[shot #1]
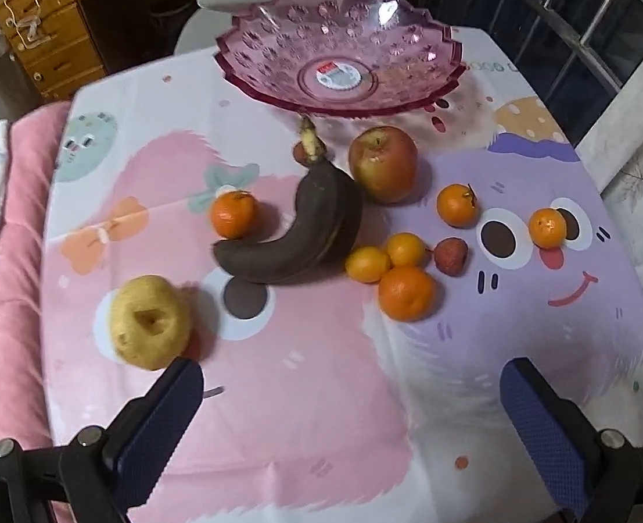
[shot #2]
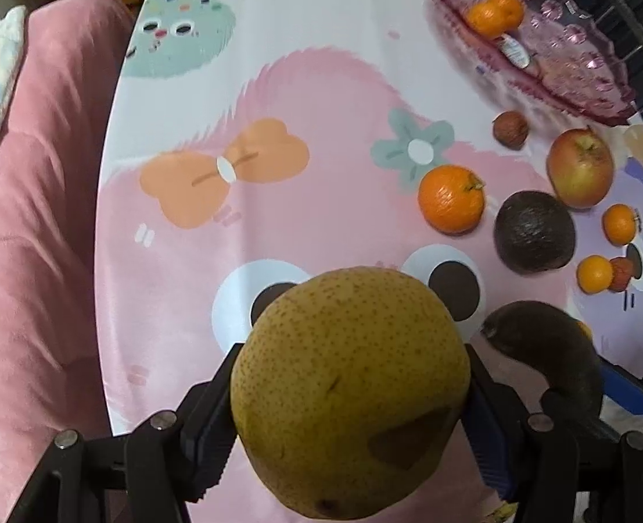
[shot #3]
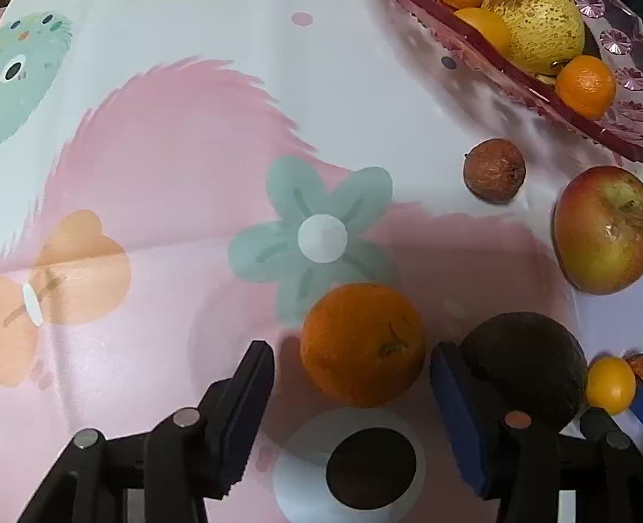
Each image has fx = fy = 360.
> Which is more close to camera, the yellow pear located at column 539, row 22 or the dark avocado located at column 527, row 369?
the dark avocado
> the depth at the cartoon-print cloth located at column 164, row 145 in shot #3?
0.144 m
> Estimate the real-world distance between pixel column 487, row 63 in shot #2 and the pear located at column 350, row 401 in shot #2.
0.295 m
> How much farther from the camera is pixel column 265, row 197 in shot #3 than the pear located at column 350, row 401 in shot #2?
0.080 m
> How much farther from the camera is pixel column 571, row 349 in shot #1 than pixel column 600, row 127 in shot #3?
0.175 m
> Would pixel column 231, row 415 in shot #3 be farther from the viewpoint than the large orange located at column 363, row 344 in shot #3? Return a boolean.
false
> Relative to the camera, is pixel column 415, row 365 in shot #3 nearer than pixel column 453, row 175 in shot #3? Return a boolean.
true
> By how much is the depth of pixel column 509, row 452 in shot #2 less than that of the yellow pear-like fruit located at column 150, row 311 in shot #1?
0.180 m
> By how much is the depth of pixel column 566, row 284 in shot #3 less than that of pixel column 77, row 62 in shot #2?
0.202 m
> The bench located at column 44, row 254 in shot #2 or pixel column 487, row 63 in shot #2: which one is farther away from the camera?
the bench located at column 44, row 254 in shot #2
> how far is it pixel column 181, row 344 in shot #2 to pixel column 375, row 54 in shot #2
0.263 m
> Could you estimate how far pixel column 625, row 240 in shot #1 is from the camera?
0.332 m
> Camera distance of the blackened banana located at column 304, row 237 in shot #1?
0.261 m
